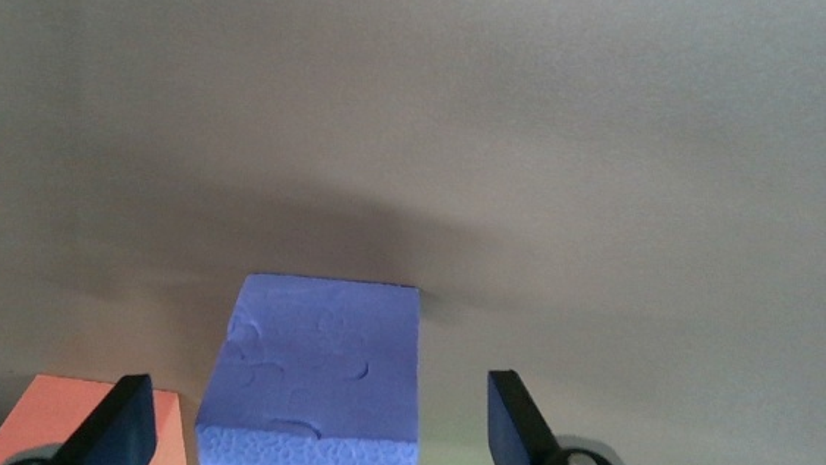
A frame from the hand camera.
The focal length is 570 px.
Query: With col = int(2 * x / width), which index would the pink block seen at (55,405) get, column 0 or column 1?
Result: column 0
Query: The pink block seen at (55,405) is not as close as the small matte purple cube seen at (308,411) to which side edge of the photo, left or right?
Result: right
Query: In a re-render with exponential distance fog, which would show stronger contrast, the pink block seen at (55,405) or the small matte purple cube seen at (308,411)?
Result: the small matte purple cube
